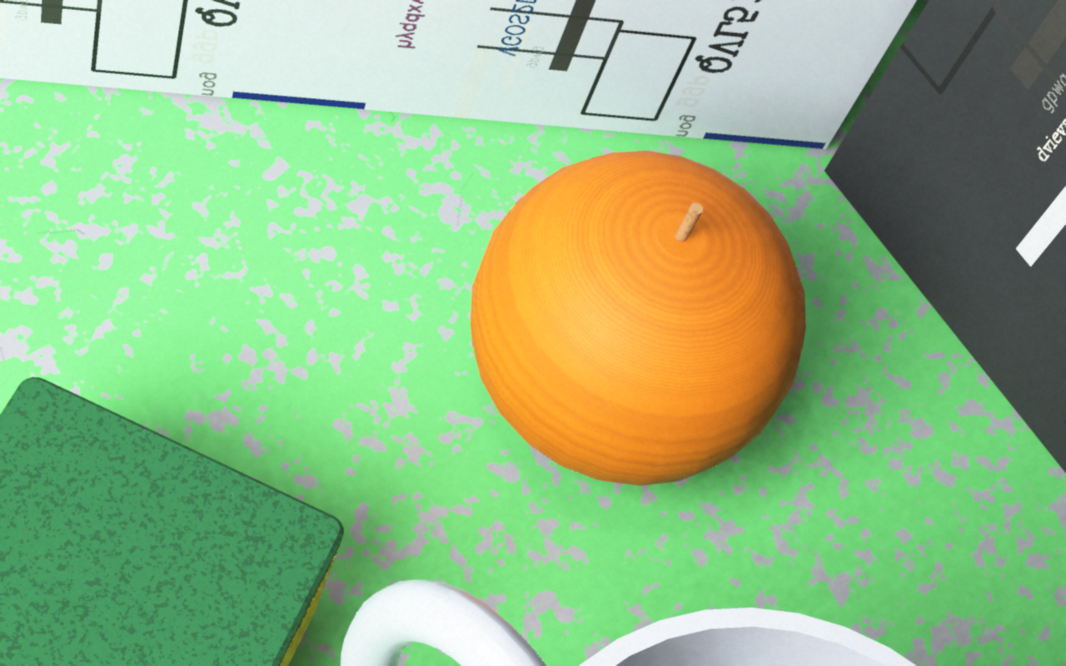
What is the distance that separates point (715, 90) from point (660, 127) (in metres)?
0.018

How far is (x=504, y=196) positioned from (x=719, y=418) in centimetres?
9.5

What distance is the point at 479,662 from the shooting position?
32.6 cm

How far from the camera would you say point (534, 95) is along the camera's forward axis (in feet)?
1.613

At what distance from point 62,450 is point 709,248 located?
129mm

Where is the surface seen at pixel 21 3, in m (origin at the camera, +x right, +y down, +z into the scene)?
(-0.108, -0.069, 0.452)

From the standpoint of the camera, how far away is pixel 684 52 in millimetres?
481

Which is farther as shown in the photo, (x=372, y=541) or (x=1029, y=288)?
(x=1029, y=288)

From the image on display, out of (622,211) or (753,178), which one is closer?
(622,211)

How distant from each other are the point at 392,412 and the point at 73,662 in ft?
0.346

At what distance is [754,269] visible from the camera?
42.1 cm

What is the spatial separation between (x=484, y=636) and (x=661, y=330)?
10.1cm

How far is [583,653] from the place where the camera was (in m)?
0.439

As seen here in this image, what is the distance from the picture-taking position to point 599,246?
415 mm

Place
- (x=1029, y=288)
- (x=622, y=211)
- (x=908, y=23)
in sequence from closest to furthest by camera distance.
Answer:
(x=622, y=211)
(x=1029, y=288)
(x=908, y=23)

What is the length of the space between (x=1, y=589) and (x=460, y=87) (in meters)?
0.169

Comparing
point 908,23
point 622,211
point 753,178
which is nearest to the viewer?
point 622,211

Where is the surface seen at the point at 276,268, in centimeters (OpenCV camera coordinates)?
(-5.6, -1.4, 46.7)

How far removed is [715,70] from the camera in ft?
1.599

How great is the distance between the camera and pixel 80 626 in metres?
0.376

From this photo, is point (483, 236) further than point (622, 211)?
Yes

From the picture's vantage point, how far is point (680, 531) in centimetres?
45.8

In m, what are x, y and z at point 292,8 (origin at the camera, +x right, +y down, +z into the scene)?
(-0.051, -0.069, 0.459)
